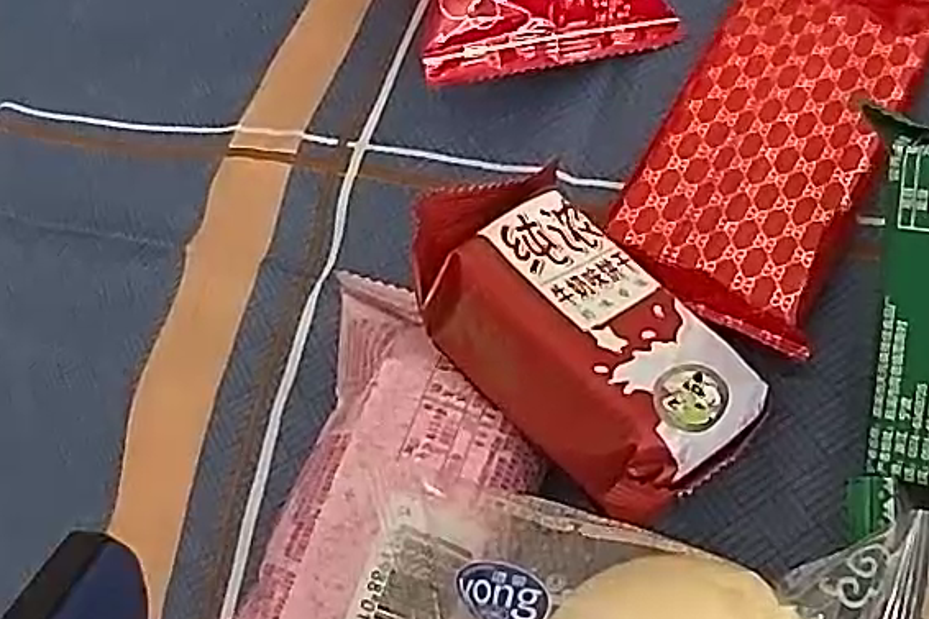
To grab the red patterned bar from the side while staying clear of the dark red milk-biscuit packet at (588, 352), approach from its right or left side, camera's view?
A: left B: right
B

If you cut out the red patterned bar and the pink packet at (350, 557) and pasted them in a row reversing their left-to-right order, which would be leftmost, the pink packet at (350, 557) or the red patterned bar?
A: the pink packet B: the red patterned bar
B

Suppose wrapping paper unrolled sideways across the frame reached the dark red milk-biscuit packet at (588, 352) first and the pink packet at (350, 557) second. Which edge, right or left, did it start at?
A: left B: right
B

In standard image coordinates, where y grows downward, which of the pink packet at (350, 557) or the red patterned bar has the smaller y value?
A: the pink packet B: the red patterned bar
B

